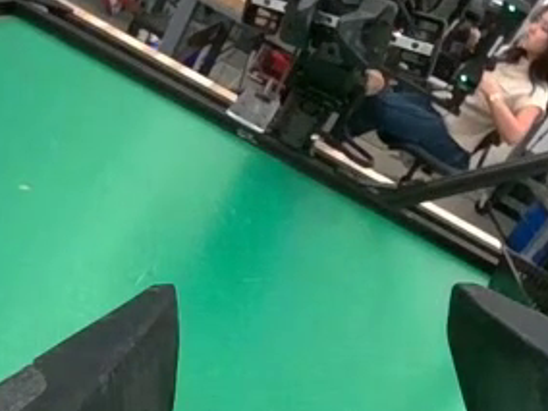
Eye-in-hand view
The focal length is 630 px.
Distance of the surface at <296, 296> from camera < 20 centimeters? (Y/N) N.
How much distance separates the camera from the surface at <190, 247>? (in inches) 18.6 inches.
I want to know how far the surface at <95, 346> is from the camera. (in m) 0.079 meters.
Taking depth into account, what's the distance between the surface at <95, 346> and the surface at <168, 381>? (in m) 0.020 meters.
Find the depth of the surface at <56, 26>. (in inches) 29.2 inches.
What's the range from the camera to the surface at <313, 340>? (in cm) 44.7 centimeters.
